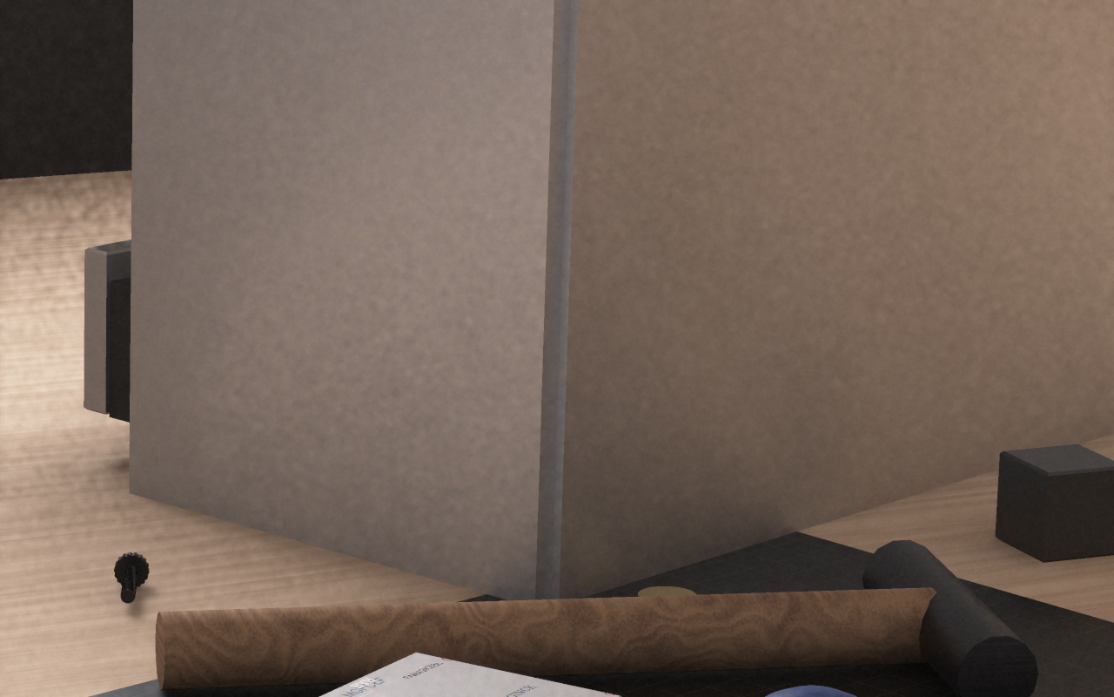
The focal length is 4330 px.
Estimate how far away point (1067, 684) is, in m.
1.412
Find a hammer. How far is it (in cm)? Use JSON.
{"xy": [619, 634], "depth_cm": 139.1}
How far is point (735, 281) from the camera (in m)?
1.525
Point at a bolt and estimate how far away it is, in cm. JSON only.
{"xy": [130, 574], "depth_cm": 147.2}
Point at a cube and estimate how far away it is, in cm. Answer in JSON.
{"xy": [1056, 503], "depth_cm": 154.6}
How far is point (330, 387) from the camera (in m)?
1.524
